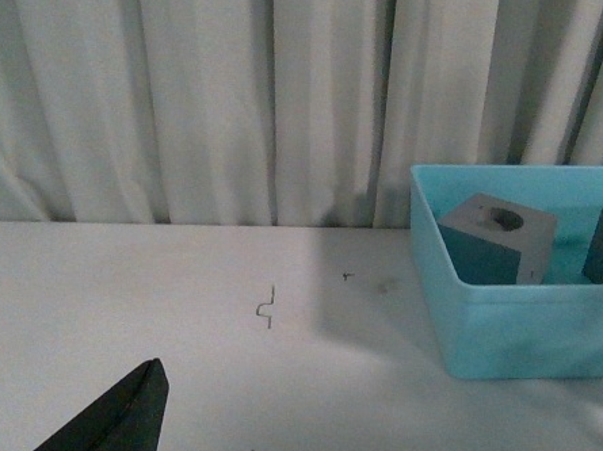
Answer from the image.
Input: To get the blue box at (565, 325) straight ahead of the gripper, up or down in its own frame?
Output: down
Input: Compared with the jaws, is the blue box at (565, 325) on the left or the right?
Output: right
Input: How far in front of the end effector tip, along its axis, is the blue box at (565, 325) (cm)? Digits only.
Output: 25.8
